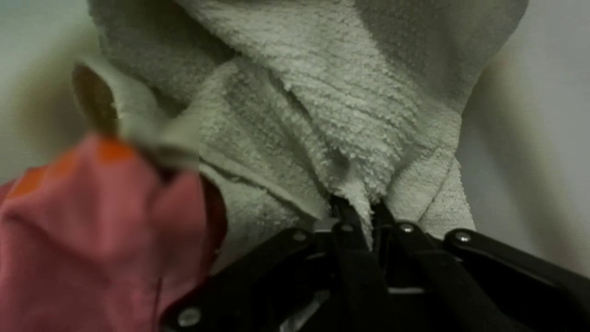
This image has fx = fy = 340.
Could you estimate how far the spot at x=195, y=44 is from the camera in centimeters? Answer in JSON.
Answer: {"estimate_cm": 13.7}
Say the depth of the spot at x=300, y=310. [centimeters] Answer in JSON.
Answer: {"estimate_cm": 12.1}
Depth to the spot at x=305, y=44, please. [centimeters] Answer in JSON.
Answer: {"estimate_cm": 12.8}
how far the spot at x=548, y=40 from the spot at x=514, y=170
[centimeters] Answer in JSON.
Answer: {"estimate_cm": 6.6}
